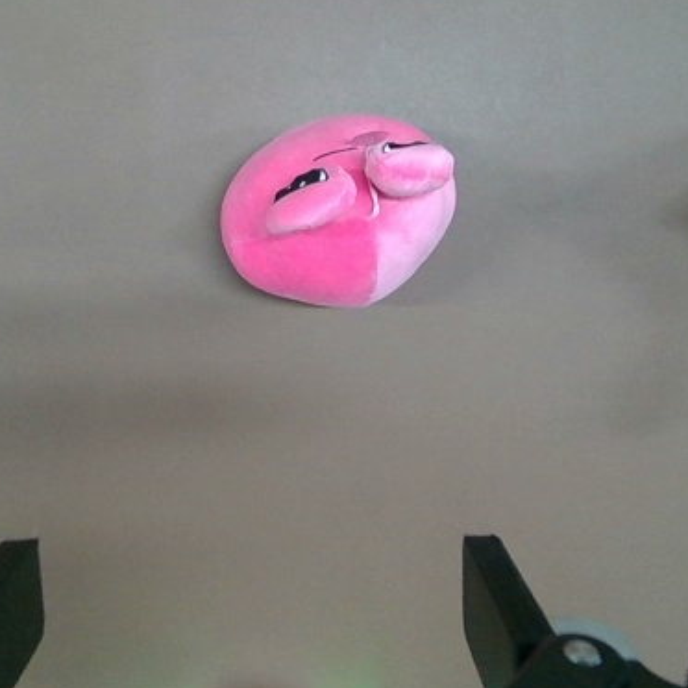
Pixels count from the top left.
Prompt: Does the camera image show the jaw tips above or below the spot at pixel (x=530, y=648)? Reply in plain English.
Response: In the camera image, the jaw tips are above the spot at pixel (x=530, y=648).

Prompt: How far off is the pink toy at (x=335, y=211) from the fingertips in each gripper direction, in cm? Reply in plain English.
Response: Measured from the fingertips in the gripper frame, the pink toy at (x=335, y=211) lies 3.7 cm to the right, 7.3 cm up and 31.5 cm forward.

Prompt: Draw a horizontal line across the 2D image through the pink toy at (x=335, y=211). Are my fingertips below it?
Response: Yes.

